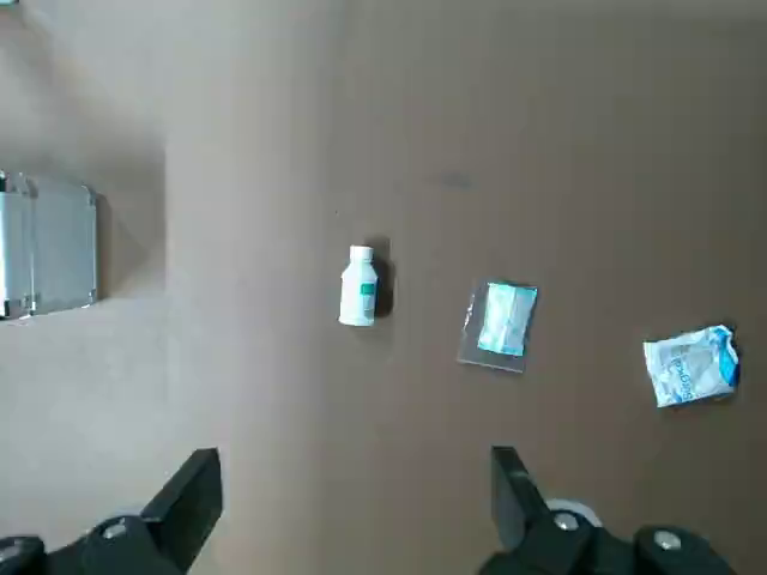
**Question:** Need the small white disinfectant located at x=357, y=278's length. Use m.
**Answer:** 0.101 m

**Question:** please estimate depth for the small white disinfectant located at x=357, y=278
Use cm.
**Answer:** 58.5 cm

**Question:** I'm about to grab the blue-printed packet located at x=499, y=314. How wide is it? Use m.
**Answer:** 0.085 m

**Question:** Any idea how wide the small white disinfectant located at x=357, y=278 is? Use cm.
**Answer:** 4.4 cm

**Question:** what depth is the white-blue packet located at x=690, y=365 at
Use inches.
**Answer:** 23.8 in

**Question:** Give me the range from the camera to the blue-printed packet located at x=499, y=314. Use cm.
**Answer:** 61.8 cm

